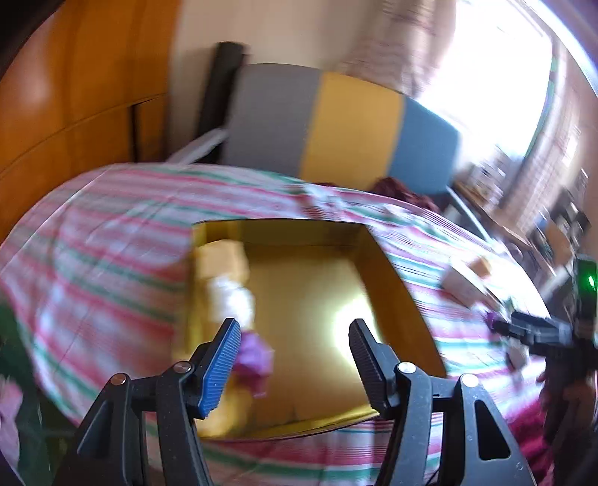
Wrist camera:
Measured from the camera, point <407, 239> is 47.2cm away.
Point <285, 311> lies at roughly 28.9cm from the camera.
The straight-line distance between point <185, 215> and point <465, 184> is 153.8cm.
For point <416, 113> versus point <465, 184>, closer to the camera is point <416, 113>.
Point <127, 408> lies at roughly 4.7cm from the camera.
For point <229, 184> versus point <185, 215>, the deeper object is point <229, 184>.
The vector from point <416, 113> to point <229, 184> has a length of 93.2cm.
